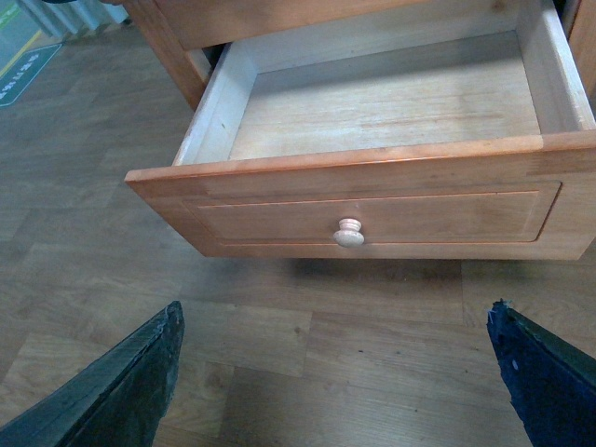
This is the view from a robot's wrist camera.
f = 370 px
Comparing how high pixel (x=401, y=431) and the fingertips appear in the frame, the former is lower.
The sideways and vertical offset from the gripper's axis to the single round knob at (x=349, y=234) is 33 millimetres right and 88 millimetres down.
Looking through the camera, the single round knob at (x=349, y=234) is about 305 millimetres away.
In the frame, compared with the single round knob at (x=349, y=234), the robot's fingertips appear lower.
